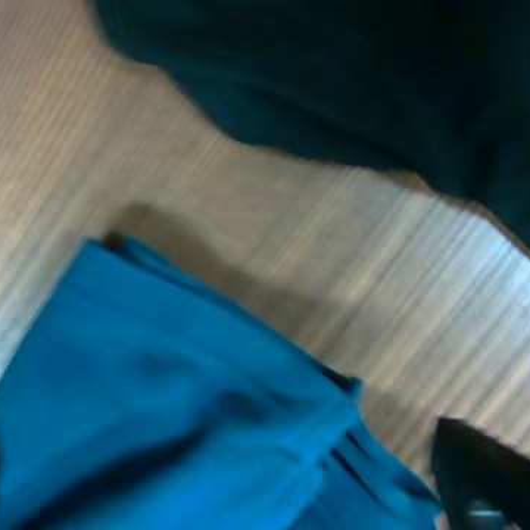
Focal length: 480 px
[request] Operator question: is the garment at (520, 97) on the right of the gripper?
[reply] yes
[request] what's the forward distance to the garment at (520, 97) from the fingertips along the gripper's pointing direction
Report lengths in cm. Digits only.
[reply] 10.8
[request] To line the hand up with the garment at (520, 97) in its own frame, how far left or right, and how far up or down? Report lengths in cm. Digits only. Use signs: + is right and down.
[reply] 10.5, -5.5
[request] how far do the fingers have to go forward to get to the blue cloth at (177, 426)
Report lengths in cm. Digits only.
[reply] 7.4
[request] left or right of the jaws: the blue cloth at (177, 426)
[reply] left
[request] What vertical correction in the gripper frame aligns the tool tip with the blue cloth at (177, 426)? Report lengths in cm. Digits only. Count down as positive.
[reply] 6.7
